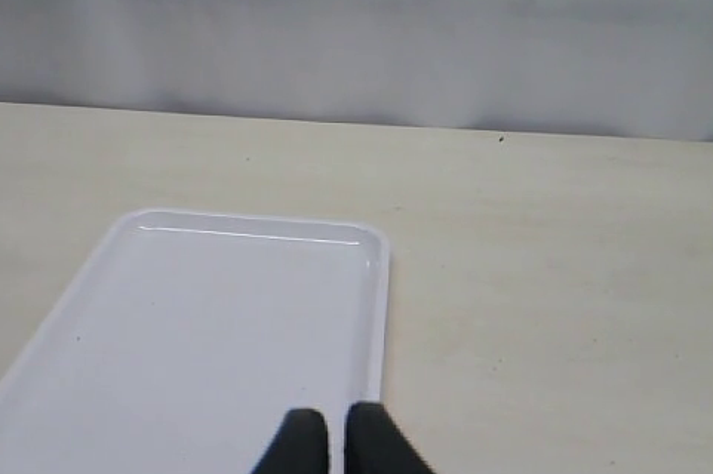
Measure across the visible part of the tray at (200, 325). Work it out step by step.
Real size ≈ 19.9 cm
Edges: (24, 349), (380, 383)
Apparent size = √((380 - 24)² + (383 - 349)²) = 358 px
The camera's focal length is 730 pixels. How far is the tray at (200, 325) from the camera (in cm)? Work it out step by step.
Depth = focal length · real size / apparent size = 730 · 19.9 / 358 = 40.6 cm
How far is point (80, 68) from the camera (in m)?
0.73
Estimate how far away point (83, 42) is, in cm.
71.3
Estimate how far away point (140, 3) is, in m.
0.68
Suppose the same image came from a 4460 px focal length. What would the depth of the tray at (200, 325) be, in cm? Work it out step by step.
Depth = focal length · real size / apparent size = 4460 · 19.9 / 358 = 247.9 cm
